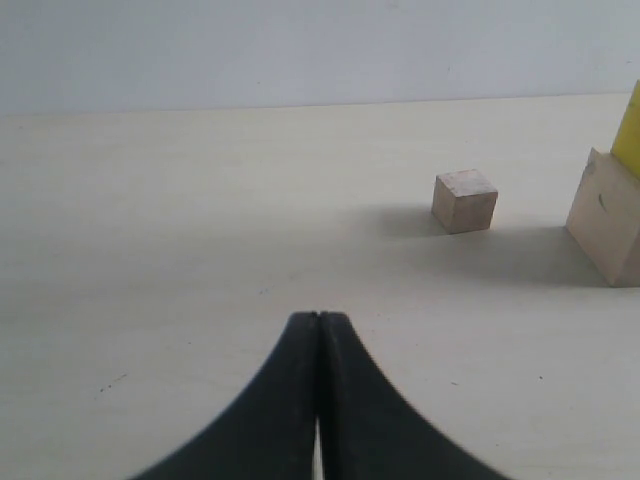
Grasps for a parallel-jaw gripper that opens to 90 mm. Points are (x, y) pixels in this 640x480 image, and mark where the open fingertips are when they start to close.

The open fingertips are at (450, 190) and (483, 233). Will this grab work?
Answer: Yes

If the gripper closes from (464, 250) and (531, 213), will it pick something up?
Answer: No

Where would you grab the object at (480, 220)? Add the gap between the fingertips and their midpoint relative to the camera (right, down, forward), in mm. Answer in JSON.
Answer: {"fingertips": [[425, 223], [506, 210]], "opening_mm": 78, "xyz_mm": [132, -1, 441]}

